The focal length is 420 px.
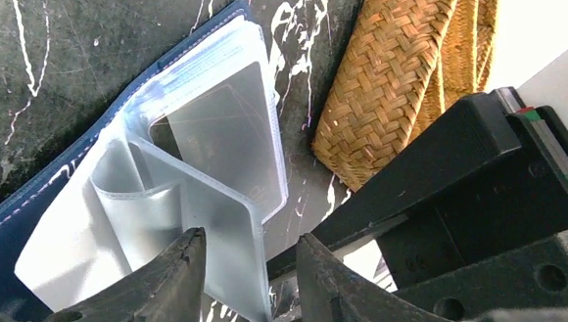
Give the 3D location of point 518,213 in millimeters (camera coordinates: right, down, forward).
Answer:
(77, 18, 142)

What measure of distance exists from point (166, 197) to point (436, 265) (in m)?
0.113

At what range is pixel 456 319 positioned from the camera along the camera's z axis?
0.470 ft

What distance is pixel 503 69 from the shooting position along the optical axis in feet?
2.287

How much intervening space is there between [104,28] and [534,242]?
0.156 meters

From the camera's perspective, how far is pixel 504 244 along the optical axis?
5.84 inches

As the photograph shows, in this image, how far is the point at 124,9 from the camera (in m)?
0.142

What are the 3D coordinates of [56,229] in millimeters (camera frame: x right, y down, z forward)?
(-70, 21, 123)

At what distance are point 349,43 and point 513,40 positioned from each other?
509 mm

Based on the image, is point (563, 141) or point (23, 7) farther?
point (563, 141)

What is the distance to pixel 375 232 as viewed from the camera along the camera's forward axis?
0.170 meters

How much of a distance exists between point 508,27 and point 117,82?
70.7 cm

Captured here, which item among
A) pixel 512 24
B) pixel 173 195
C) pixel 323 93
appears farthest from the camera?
pixel 512 24

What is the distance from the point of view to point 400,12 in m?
0.293

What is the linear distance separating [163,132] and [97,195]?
0.102 feet

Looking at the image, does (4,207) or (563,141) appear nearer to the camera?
(4,207)

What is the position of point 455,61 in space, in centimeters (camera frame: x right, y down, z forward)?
(17.6, -10.2, 45.6)

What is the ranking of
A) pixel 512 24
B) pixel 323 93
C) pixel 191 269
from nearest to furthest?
1. pixel 191 269
2. pixel 323 93
3. pixel 512 24

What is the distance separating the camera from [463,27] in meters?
0.398

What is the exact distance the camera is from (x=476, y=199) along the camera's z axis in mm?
155

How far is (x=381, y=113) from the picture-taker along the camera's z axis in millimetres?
280

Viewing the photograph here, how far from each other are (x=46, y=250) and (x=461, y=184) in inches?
5.39

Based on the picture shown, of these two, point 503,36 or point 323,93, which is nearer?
point 323,93
